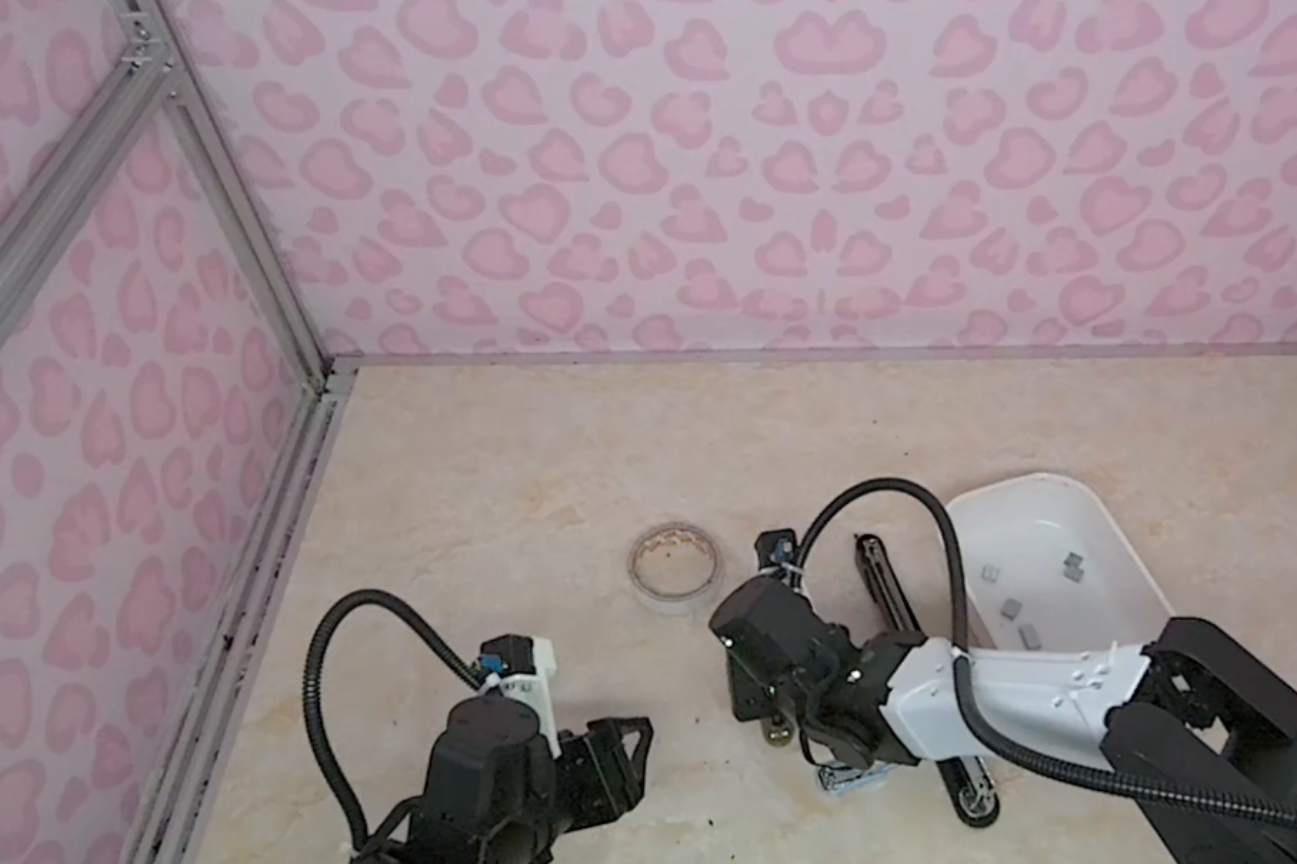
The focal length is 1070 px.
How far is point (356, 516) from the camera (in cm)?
110.6
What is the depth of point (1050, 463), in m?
1.138
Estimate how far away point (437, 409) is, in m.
1.187
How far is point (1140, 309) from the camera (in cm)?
122.4
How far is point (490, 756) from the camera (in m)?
0.629
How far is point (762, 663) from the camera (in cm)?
74.4
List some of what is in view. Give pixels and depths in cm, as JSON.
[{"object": "clear tape roll", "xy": [672, 560], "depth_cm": 105.6}]
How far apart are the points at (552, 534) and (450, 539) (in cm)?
10.2
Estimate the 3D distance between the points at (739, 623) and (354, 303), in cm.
71.6
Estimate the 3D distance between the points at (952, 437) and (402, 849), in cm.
70.9
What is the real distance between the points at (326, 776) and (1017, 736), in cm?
40.4
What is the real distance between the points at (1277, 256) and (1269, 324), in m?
0.110
